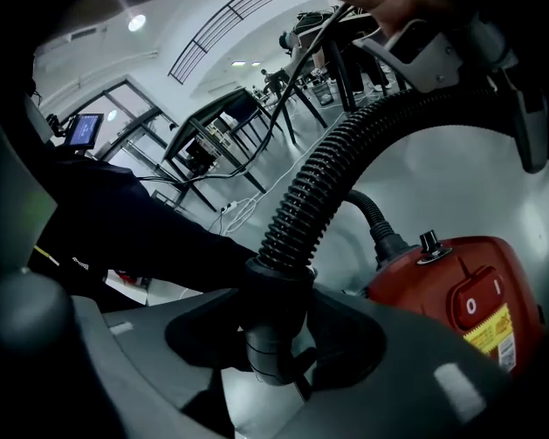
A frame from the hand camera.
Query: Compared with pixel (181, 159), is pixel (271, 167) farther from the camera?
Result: no
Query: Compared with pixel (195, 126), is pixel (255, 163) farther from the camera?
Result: yes
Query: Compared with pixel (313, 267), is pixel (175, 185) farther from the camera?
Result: yes
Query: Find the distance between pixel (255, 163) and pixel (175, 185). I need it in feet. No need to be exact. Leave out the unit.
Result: 11
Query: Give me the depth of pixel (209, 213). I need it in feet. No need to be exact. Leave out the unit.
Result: 5
